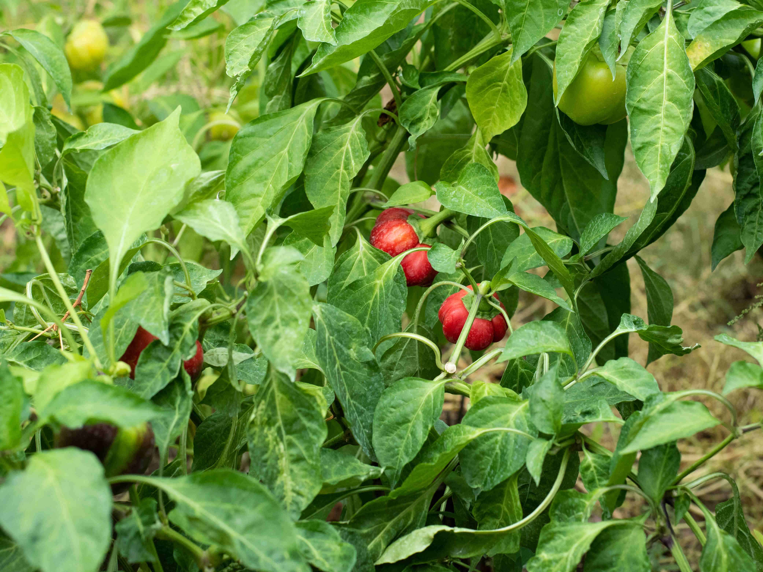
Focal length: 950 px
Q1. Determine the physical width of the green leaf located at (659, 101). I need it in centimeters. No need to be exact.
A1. Roughly 4cm

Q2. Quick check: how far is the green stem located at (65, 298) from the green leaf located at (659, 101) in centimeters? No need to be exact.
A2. Roughly 38cm

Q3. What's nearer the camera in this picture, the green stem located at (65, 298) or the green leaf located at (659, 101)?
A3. The green stem

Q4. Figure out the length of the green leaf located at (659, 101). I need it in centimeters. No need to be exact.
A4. Roughly 12cm

